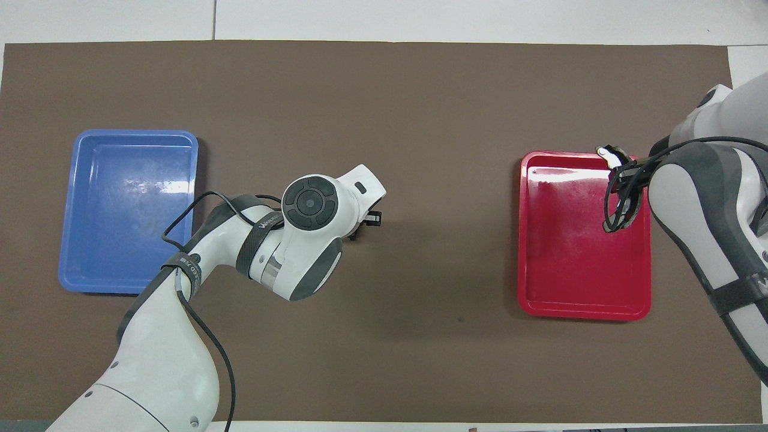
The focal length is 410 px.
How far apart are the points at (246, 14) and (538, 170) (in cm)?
72.4
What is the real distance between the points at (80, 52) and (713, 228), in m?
1.17
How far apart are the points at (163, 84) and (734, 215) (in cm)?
98.9
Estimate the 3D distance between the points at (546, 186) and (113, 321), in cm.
93.2
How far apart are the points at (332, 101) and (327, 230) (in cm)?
45.8
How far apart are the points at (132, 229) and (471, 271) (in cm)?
70.6
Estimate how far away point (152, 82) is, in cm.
88.8
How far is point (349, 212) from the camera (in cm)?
55.3
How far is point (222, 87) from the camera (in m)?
0.89
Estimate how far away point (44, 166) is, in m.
0.88
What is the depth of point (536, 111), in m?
0.88
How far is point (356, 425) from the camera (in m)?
0.81
